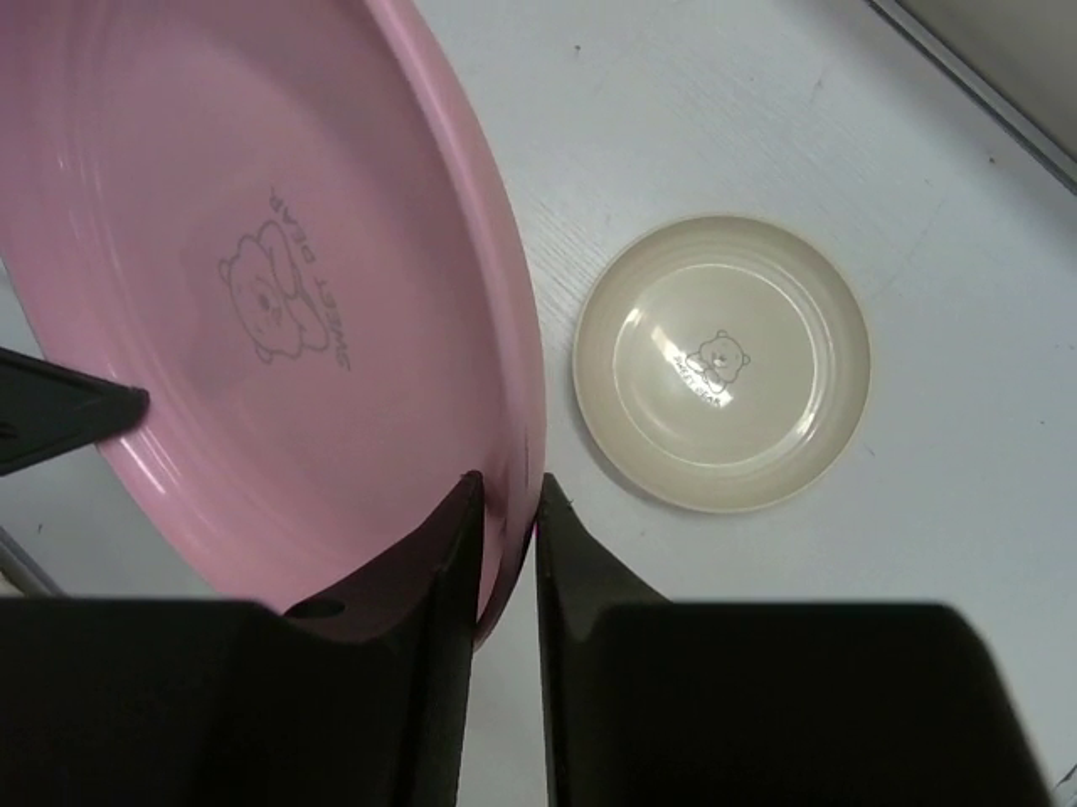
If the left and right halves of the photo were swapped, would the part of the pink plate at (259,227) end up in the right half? yes
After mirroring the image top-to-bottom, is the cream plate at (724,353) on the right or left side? right
